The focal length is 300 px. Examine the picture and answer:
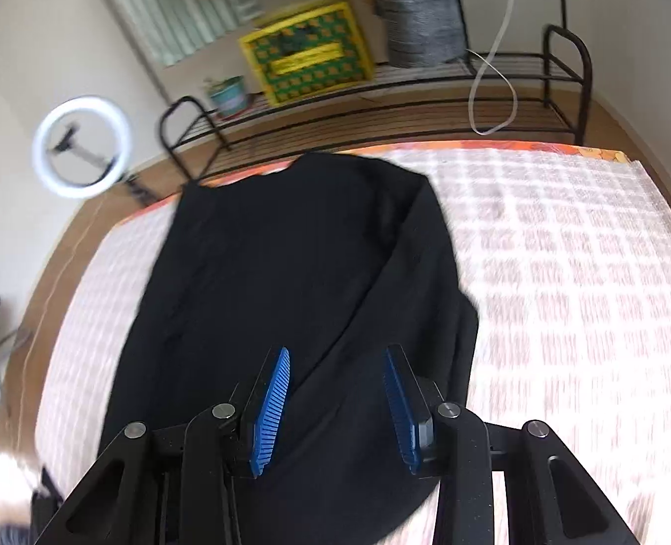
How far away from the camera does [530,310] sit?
211 mm

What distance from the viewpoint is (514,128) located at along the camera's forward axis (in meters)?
0.75

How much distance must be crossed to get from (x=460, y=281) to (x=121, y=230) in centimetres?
69.1

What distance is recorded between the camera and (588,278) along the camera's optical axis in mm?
207

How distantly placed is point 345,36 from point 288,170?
510mm

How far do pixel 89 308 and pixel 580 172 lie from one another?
831 mm

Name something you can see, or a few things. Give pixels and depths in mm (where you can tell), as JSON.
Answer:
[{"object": "metal rack", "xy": [490, 74]}, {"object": "pink checked bedcover", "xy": [589, 292], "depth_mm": 201}]

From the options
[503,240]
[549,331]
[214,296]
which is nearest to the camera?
[549,331]

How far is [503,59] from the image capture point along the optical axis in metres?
0.68

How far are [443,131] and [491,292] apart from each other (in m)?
0.78

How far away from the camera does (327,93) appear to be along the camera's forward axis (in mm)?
741

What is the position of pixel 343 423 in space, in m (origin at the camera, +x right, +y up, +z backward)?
(0.006, -0.116, -0.212)

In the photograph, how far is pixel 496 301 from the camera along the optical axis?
225mm

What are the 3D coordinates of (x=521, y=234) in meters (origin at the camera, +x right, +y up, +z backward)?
(0.178, 0.037, -0.250)

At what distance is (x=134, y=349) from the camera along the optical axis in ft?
0.99

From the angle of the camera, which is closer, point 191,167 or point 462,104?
point 462,104

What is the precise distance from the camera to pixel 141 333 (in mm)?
313

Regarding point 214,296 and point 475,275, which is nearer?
point 475,275
